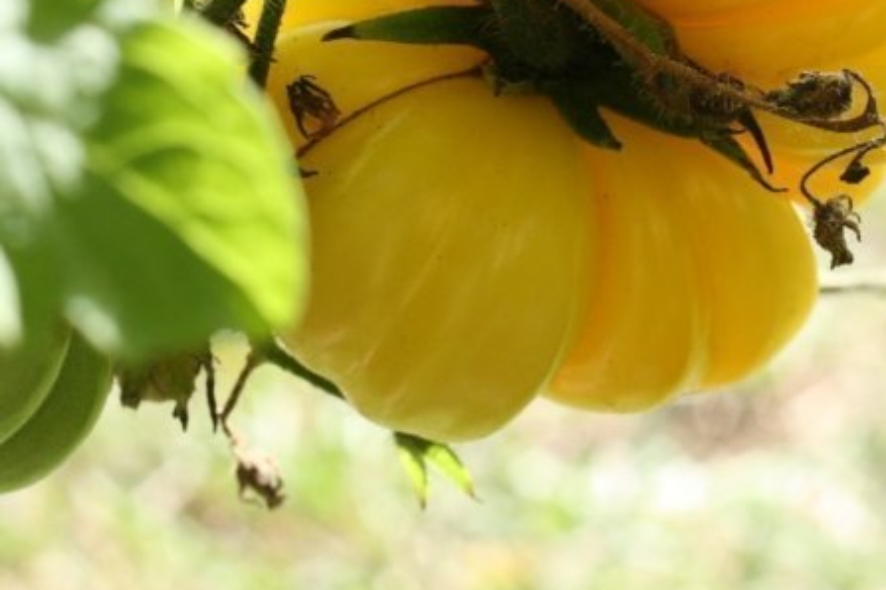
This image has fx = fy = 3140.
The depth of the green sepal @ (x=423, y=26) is 37.0 cm.
